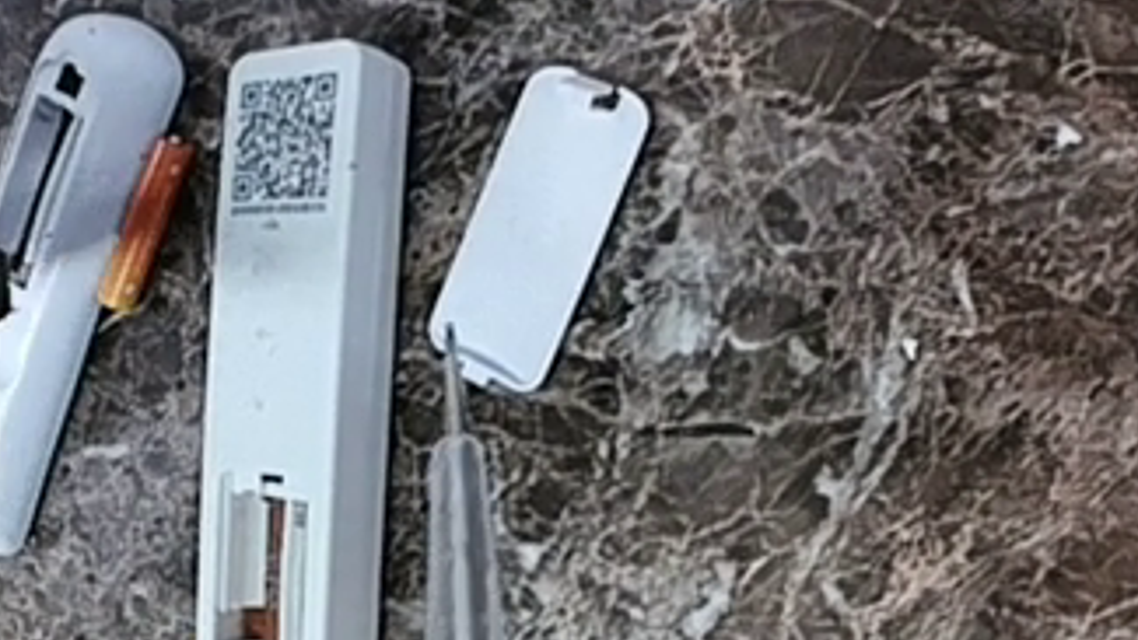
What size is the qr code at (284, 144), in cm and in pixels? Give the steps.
Real size ≈ 2.7 cm
Endpoints: (278, 209), (290, 80)
Size in pixels = √((290 − 278)² + (209 − 80)²) = 130 px
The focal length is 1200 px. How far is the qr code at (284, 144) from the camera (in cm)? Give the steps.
Depth = focal length × real size / size in pixels = 1200 × 2.7 / 130 = 24.9 cm
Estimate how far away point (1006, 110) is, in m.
0.182
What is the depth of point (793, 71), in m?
0.202
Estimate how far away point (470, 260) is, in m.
0.232
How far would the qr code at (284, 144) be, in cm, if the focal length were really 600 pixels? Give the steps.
Depth = focal length × real size / size in pixels = 600 × 2.7 / 130 = 12.5 cm
